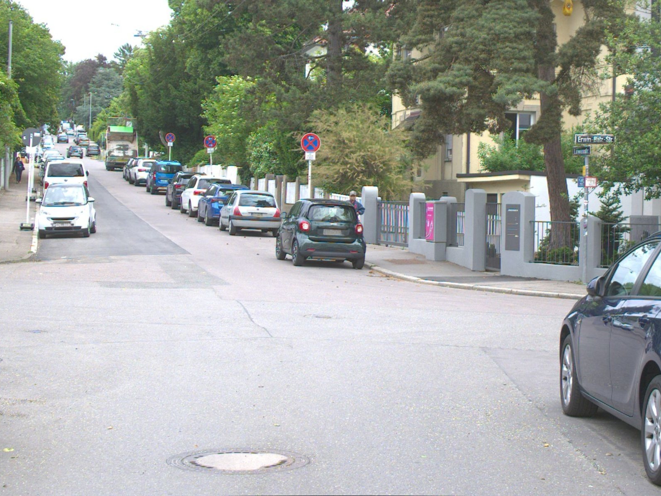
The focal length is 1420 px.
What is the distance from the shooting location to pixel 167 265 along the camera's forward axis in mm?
30397

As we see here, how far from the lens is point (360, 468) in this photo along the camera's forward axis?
27.8ft

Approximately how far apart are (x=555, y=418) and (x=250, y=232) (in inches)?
1309

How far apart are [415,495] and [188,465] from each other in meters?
1.51

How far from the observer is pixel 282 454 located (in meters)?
8.95

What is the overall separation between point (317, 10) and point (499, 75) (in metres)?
20.5

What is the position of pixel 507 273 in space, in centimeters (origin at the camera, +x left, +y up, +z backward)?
(-391, -56, -3130)

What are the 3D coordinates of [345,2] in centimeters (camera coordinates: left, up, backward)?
(-58, 897, -5204)

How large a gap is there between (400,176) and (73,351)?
34.8 metres

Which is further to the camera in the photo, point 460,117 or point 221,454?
point 460,117

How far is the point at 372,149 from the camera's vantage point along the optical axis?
47.8 metres

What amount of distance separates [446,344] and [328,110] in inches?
1366

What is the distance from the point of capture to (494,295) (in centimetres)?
2587

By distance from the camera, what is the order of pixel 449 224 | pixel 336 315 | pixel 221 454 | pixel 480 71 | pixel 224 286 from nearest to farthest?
1. pixel 221 454
2. pixel 336 315
3. pixel 224 286
4. pixel 480 71
5. pixel 449 224

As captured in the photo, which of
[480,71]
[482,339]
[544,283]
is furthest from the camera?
[480,71]

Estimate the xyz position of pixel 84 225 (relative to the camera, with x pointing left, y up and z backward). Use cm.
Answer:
(715, 64, -4110)

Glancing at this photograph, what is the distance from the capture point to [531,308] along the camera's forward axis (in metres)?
22.1

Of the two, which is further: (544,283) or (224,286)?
(544,283)

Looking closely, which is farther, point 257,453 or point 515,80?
point 515,80

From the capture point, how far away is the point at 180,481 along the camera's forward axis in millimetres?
8014

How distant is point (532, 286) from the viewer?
27.4 metres

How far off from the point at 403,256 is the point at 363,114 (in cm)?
1287

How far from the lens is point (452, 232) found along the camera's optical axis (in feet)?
110
